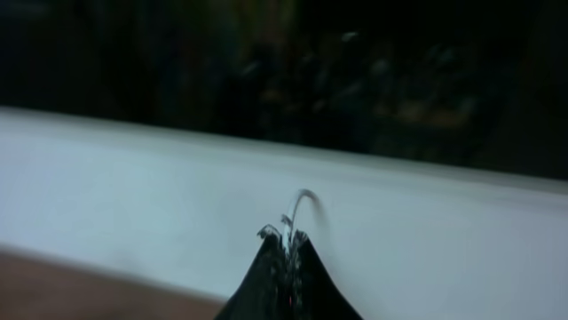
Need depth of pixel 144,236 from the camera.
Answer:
24.8 in, roughly.
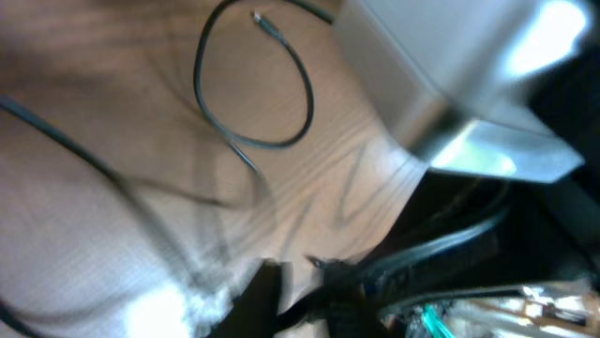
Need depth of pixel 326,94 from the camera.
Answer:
13.6 in, roughly.
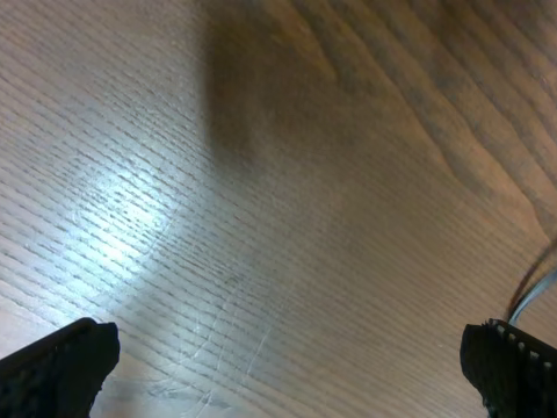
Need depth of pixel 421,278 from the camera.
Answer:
8.2 in, roughly.
